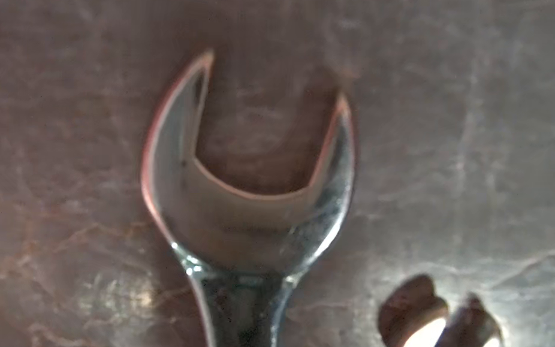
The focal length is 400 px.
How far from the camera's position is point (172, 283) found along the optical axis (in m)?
0.075

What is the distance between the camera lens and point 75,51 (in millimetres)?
66

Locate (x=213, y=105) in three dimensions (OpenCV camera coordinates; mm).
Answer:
(-11, -10, 68)

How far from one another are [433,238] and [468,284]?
0.012 metres

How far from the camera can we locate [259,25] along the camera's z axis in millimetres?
66

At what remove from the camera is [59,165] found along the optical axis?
0.070 meters

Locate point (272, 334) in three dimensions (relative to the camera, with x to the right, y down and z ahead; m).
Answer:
(-0.001, 0.029, 0.075)

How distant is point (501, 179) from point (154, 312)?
6.7 centimetres

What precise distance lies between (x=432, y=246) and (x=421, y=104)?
0.93 inches

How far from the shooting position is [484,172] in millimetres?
72

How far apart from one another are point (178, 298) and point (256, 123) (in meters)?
0.035

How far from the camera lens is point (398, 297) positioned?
7.7 cm

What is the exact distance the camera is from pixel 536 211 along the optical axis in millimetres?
74

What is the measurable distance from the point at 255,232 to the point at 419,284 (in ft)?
0.108

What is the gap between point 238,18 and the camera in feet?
0.216

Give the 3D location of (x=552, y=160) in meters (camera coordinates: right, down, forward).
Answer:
(0.045, -0.001, 0.072)

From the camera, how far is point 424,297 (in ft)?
0.253

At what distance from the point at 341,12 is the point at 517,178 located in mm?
39
